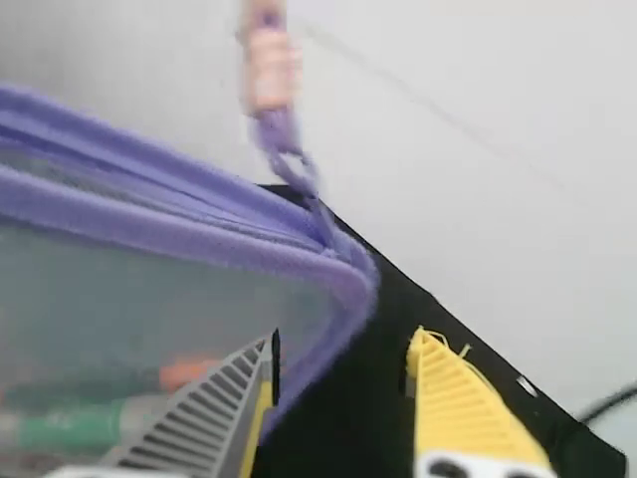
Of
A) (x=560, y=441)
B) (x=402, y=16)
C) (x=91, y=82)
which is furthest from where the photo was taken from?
(x=91, y=82)

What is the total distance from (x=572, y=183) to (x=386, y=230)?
0.882 feet

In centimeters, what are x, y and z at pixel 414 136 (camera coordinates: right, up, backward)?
(16.5, 15.1, -70.4)

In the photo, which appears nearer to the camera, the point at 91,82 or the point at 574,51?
the point at 574,51

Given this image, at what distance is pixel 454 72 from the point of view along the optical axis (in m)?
0.659

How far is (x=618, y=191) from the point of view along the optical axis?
0.539 m

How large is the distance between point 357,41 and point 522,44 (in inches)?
10.15

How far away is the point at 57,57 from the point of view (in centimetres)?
134.3

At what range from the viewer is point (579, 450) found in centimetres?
48.8

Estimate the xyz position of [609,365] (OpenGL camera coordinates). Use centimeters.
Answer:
(36.8, -16.0, -55.2)

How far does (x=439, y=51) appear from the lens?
0.670 metres

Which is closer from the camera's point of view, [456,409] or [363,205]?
[456,409]

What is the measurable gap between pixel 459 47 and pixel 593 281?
36.5 centimetres

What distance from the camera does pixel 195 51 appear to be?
0.988 meters

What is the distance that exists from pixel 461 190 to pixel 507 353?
0.237 meters

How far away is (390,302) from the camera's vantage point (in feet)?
2.090

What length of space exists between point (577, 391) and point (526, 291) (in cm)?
13.8

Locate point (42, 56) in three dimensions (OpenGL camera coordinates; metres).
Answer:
(-0.818, 0.548, -1.395)

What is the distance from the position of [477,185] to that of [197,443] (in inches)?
24.97

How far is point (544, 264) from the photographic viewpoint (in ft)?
1.964

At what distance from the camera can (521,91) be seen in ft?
1.994

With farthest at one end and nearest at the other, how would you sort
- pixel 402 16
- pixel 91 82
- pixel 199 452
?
pixel 91 82 > pixel 402 16 > pixel 199 452
